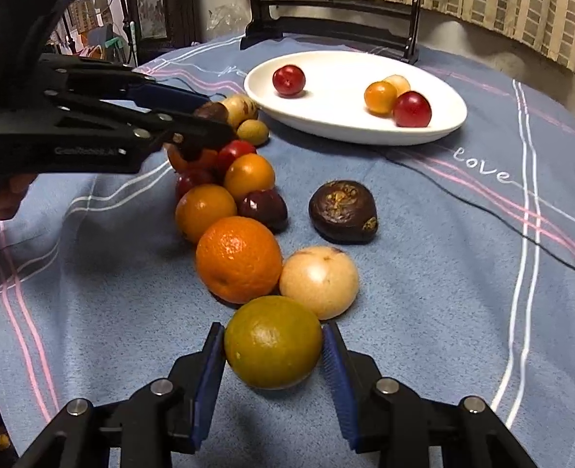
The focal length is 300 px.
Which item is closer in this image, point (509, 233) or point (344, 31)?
point (509, 233)

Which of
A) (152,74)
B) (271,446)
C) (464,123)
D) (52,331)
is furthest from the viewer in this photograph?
(152,74)

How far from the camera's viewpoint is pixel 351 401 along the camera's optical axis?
7.0cm

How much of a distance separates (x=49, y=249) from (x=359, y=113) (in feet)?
1.07

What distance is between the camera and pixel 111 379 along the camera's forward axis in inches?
4.77

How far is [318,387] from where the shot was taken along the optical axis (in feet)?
0.42

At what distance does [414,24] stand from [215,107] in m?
0.47

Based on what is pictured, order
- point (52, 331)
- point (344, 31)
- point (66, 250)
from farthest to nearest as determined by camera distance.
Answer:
point (344, 31)
point (66, 250)
point (52, 331)

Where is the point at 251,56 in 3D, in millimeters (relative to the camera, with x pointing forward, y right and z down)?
(469, -62, -323)

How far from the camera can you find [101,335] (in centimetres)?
14.0

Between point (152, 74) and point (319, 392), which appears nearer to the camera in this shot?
point (319, 392)

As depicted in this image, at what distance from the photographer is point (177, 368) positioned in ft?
0.28

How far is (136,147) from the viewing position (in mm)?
100

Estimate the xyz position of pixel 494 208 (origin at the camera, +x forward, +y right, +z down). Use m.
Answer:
(0.203, 0.171, -0.024)

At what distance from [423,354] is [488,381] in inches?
1.67

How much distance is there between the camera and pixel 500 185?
22.2 centimetres

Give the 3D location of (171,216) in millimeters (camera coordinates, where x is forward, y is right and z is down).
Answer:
(208, -85, -14)

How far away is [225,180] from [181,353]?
11.8 centimetres

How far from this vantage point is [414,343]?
139 millimetres

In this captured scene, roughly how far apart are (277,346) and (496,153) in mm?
307

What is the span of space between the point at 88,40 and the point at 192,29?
951mm

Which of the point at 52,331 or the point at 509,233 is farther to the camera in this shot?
the point at 509,233

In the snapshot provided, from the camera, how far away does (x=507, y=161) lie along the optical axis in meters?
0.25
